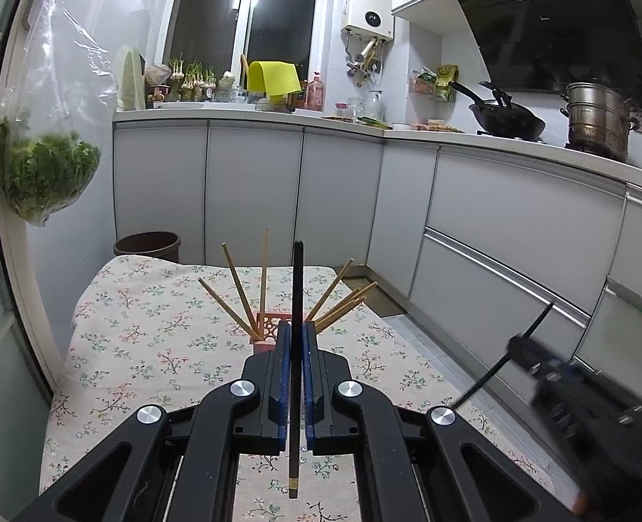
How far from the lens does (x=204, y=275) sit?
0.685m

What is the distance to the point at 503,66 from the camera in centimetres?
99.1

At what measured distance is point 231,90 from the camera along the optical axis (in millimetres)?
1490

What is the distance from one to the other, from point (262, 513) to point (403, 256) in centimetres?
114.8

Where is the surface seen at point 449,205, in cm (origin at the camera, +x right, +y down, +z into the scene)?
(45.9, -19.5, 98.2)

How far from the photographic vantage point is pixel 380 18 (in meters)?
1.390

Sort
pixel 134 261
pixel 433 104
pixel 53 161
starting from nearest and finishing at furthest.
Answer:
1. pixel 53 161
2. pixel 134 261
3. pixel 433 104

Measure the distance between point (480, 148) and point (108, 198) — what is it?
52.67 inches

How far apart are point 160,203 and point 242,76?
1012 millimetres

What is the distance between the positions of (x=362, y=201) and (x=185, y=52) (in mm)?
1408

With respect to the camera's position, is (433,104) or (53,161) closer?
(53,161)

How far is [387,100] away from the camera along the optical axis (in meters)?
1.657

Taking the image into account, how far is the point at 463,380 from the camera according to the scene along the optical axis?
2.901 feet

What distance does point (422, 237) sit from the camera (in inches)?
44.52

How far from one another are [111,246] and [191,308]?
2.396ft

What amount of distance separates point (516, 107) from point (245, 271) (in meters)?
1.126

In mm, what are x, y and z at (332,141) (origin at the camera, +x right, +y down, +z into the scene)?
(55, -521, 1233)

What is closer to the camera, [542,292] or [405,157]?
[542,292]

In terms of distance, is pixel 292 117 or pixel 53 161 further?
pixel 292 117

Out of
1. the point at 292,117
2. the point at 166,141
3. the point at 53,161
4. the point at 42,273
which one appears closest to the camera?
the point at 53,161

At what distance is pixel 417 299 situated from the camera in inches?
46.15

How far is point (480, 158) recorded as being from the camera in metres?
0.821

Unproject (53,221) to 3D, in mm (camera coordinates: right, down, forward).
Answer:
(-632, -94, 490)
